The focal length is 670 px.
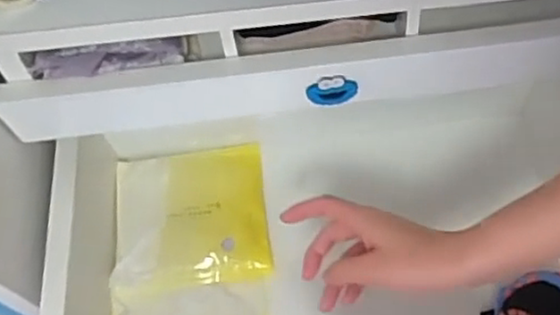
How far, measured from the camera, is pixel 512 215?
44.9 cm

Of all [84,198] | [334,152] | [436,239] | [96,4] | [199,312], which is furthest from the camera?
[84,198]

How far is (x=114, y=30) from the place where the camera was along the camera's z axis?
0.404m

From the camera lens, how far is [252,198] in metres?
0.674

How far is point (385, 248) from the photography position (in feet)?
1.545

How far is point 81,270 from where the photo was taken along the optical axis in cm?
77.4

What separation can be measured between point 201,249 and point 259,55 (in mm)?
230

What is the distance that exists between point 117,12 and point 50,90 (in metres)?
0.117

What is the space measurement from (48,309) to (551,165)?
0.450m

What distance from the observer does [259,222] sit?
2.164 feet

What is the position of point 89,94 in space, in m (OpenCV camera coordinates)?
(-0.135, -0.046, 0.489)

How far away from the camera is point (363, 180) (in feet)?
2.220

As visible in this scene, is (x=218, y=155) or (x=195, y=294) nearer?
(x=195, y=294)

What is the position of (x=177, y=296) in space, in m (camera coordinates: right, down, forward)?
(-0.091, 0.124, 0.628)

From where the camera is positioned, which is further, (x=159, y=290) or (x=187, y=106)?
(x=159, y=290)

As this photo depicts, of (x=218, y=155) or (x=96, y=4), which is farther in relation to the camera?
(x=218, y=155)

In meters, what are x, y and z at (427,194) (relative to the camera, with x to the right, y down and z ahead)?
(0.147, 0.036, 0.661)

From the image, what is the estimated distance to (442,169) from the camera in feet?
2.153

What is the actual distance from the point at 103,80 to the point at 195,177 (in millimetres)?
214

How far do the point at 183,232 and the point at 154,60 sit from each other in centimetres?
21.0

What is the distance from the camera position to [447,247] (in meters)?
0.460

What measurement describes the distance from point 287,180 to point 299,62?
0.223m

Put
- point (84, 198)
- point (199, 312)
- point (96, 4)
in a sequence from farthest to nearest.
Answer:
1. point (84, 198)
2. point (199, 312)
3. point (96, 4)
